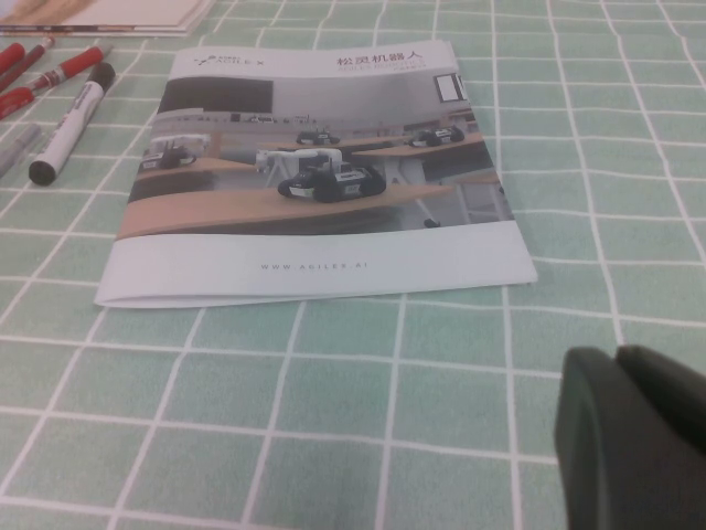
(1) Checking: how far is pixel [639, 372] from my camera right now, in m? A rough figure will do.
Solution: 0.10m
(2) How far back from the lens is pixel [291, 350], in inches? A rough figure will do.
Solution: 12in
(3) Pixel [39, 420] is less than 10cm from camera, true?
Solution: no
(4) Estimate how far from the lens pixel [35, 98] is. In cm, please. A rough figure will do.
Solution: 50cm
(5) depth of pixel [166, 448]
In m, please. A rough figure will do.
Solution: 0.26m
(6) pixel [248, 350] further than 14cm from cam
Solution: yes
